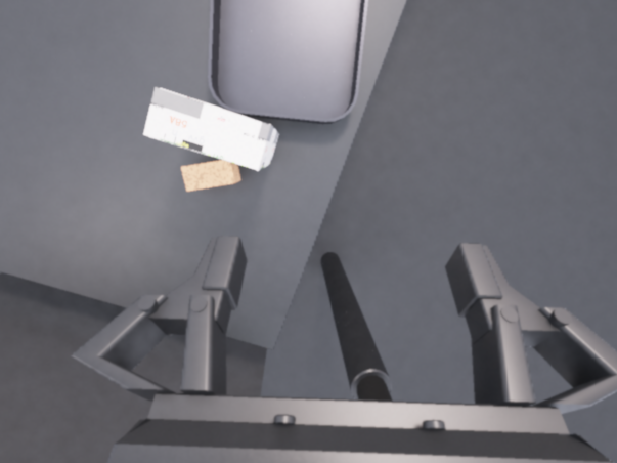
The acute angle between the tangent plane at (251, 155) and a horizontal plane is 0°.
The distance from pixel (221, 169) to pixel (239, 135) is 6.3 in.
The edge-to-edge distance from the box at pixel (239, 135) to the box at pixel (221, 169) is 0.3 in.
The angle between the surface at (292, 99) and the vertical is 90°.
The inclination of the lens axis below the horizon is 75°.
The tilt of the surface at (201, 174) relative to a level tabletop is 0°.
